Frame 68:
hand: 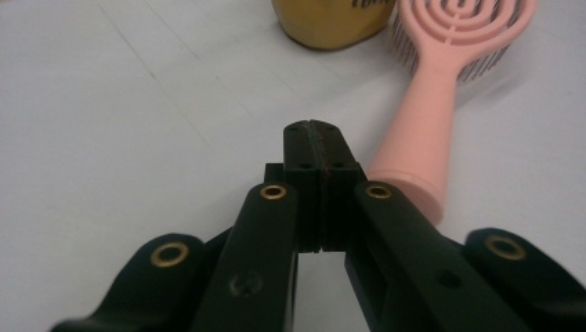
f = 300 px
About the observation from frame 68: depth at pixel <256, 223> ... 2.7 inches
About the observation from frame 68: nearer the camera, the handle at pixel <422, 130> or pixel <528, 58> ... the handle at pixel <422, 130>
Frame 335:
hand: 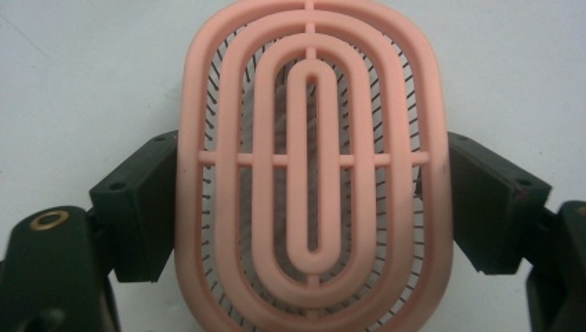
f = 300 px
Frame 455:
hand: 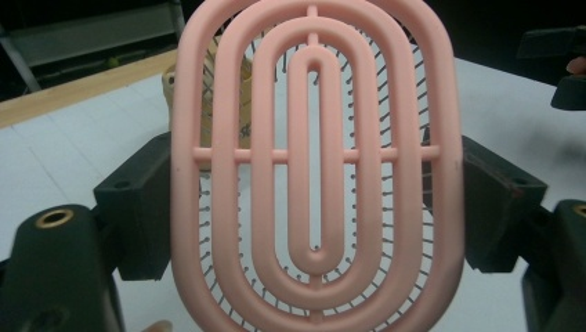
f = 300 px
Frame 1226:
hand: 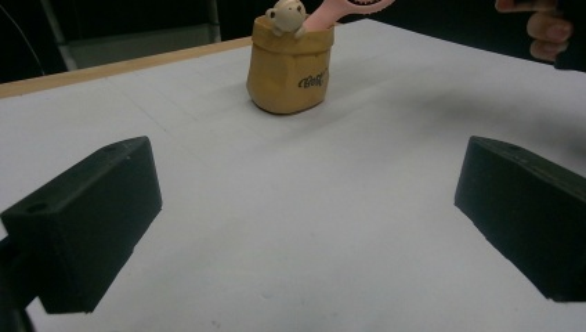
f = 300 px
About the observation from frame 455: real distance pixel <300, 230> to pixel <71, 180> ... 10.4 inches
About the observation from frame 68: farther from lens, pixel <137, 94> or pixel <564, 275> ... pixel <137, 94>
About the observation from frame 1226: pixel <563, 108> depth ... 13.9 inches
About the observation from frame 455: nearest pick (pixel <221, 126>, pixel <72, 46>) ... pixel <221, 126>
